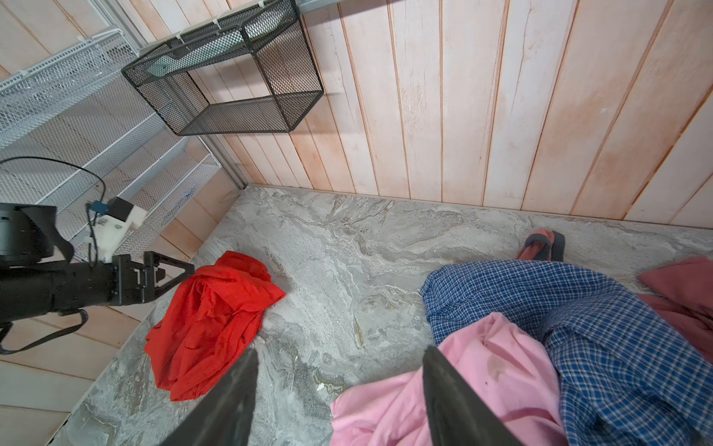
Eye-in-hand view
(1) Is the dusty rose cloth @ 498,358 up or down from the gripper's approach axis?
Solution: down
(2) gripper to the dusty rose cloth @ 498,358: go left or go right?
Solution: right
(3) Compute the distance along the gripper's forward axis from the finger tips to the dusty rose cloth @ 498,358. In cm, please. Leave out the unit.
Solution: 8.8
